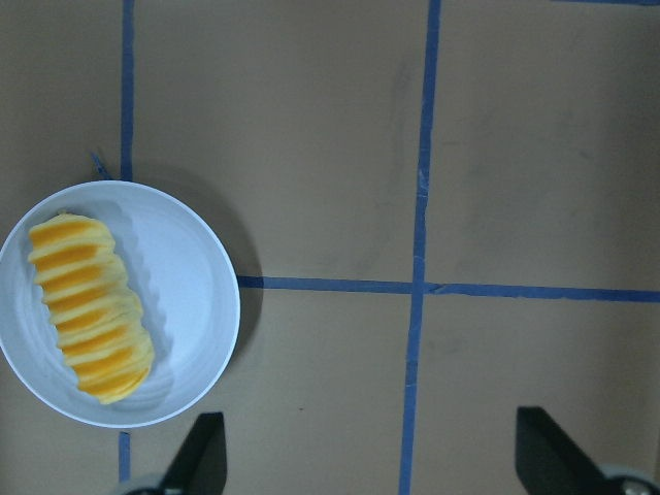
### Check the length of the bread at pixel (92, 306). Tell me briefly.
5.9 inches, roughly.

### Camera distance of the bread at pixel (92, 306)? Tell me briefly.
It's about 14.4 inches away.

